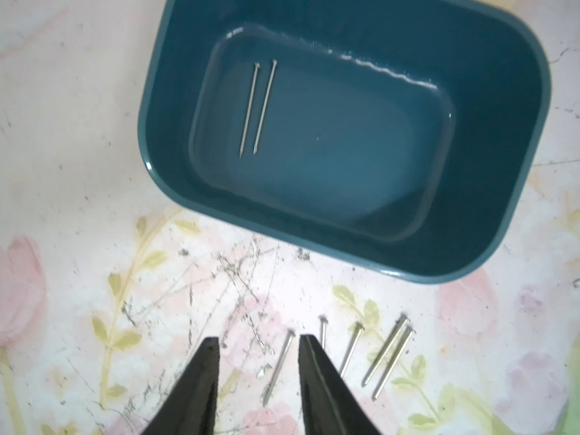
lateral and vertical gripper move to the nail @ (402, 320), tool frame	0.130 m right and 0.094 m down
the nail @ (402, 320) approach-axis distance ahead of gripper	0.095 m
